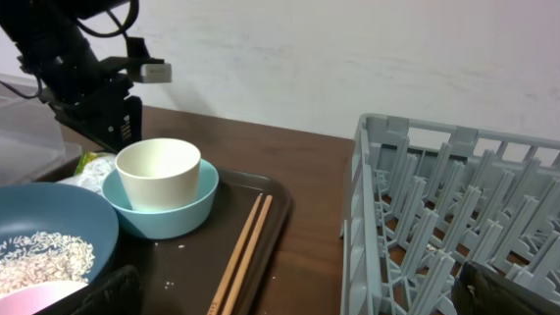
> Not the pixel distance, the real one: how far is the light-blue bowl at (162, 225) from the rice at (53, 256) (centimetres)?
9.9
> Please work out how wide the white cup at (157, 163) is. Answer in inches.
2.6
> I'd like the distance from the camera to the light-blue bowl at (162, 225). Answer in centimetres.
30.3
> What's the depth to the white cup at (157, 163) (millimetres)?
329
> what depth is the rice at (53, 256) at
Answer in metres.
0.288
